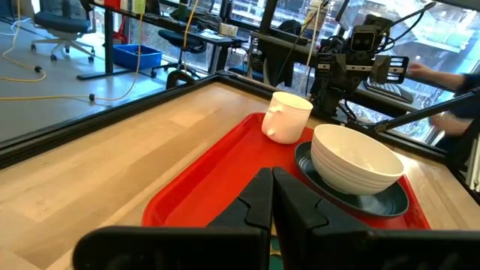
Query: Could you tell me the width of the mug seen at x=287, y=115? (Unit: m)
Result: I'd say 0.085 meters.
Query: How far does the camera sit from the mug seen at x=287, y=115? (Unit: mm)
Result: 483 millimeters, roughly.
